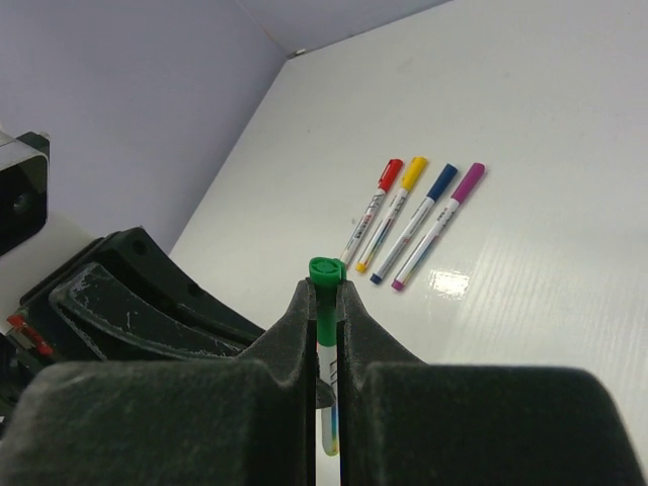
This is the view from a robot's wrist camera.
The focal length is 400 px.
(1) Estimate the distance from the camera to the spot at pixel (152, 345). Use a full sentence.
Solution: The distance from the camera to the spot at pixel (152, 345) is 16.4 cm.
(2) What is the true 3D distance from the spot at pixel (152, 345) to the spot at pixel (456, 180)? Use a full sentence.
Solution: The distance from the spot at pixel (152, 345) to the spot at pixel (456, 180) is 31.8 cm.
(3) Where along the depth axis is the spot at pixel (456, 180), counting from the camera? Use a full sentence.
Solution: In this image, the depth of the spot at pixel (456, 180) is roughly 39.0 cm.
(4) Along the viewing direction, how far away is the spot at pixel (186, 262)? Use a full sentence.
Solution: The z-distance from the camera to the spot at pixel (186, 262) is 68.8 cm.
